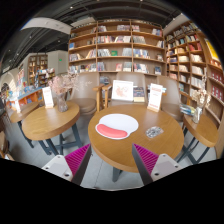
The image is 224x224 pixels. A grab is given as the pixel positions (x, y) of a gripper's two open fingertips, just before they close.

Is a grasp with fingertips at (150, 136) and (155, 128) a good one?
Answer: No

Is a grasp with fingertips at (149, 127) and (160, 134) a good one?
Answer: Yes

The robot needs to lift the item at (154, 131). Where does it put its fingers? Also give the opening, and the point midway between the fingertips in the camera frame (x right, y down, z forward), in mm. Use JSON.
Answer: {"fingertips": [[149, 127], [157, 136]], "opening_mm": 84, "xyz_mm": [227, 110, 434]}

